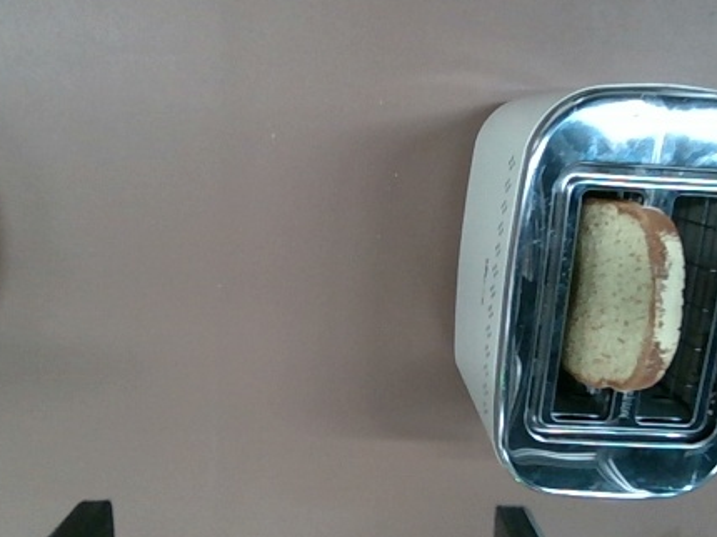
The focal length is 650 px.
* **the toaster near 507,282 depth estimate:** 38 cm.
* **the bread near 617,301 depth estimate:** 35 cm.
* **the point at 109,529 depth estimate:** 15 cm.
